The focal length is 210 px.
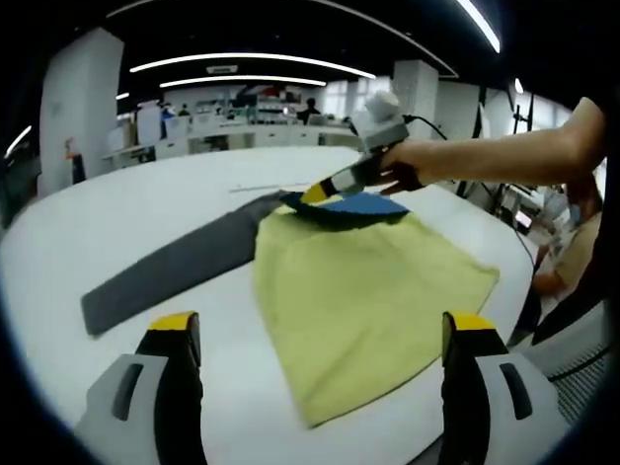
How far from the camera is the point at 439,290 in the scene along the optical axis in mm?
244

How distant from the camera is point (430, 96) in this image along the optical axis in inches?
131.26

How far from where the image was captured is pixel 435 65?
9.292ft

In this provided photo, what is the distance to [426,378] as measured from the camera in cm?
14.1

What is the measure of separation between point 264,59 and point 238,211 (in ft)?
21.03

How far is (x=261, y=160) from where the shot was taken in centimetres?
77.7

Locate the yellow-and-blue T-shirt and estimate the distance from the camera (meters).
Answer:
(360,280), 0.258 meters

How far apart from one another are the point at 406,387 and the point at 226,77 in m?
7.31

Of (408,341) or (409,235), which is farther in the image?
(409,235)

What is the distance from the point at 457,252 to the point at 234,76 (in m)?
7.15

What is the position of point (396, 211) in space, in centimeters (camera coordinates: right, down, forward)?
(18.1, -4.3, 41.4)

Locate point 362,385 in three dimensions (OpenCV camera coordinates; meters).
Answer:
(0.043, 0.132, 0.141)

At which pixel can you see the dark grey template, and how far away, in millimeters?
(173, 265), 247 millimeters

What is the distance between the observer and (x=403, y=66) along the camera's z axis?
3223 mm

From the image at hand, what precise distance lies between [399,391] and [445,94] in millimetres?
5756

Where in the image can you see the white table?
(114, 221)

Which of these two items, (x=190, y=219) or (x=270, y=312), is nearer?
(x=270, y=312)

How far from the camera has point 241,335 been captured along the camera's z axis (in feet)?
0.59

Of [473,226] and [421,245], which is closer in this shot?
[421,245]

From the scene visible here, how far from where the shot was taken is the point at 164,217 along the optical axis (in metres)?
0.36
